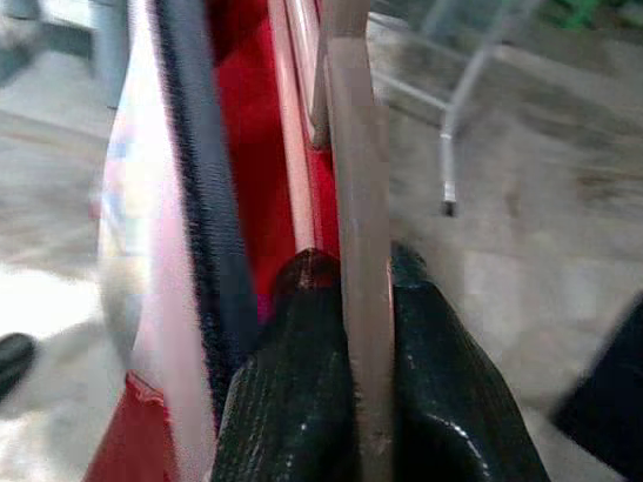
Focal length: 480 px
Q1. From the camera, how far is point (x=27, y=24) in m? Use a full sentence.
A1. The range from the camera to point (x=27, y=24) is 1.033 m.

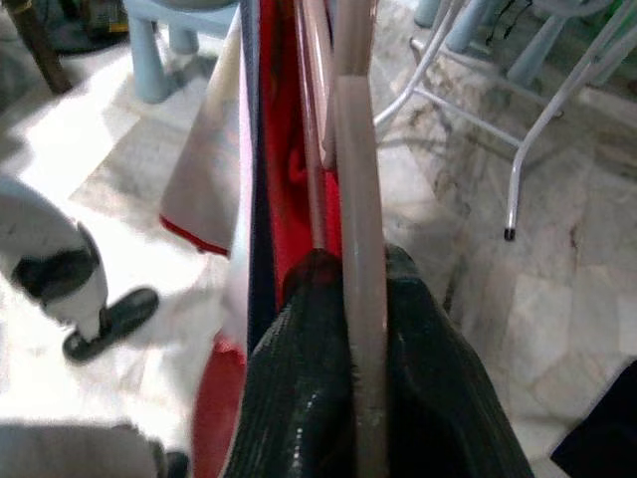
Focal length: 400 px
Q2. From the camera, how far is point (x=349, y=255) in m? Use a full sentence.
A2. The range from the camera to point (x=349, y=255) is 0.062 m.

